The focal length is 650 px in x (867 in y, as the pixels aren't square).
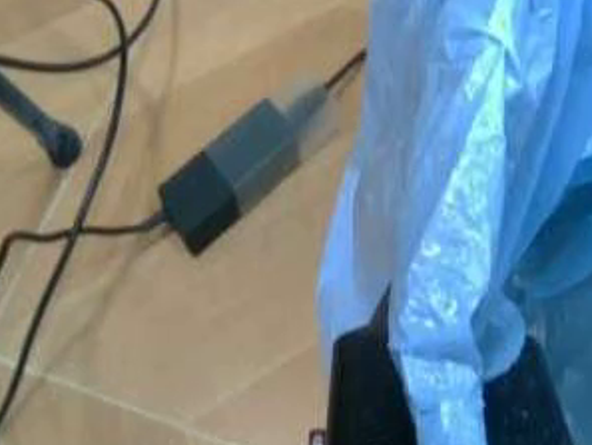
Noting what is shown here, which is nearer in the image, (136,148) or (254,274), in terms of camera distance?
(254,274)

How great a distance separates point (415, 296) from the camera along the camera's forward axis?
95mm

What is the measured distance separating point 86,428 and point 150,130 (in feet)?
0.776

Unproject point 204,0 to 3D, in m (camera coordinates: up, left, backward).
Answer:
(0.180, 0.096, -0.748)

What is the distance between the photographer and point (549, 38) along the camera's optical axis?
102mm

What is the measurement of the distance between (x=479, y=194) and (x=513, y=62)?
16 mm

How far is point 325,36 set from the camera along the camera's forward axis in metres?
0.698

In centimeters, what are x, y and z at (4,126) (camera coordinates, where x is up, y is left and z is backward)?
(7.0, 28.9, -70.2)

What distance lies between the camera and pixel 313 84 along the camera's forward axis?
0.653 m

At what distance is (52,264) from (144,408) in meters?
0.149

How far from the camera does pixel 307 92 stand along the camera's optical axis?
642 millimetres

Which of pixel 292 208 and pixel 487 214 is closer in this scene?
pixel 487 214

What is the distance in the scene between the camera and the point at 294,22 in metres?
0.715

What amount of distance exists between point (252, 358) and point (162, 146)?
20.5cm

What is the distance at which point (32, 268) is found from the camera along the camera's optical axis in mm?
616

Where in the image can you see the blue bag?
(447, 412)

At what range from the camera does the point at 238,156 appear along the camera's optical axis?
610 mm

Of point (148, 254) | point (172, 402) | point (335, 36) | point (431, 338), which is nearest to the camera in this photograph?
point (431, 338)
